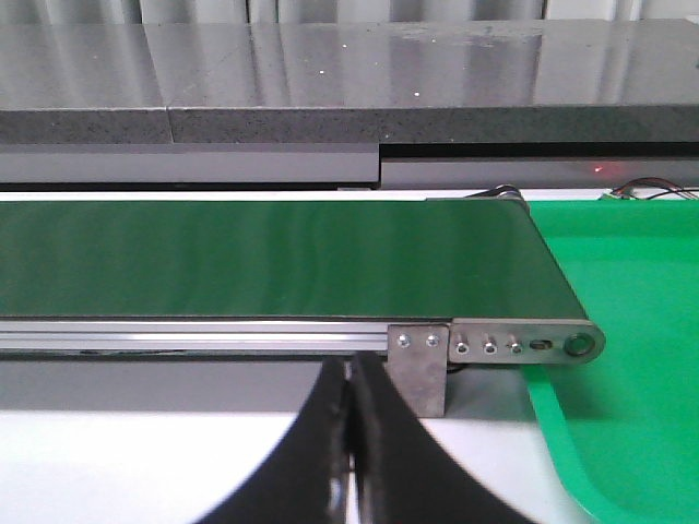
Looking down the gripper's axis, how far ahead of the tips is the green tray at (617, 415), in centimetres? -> Approximately 16.6 cm.
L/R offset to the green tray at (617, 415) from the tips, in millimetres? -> Right 154 mm.
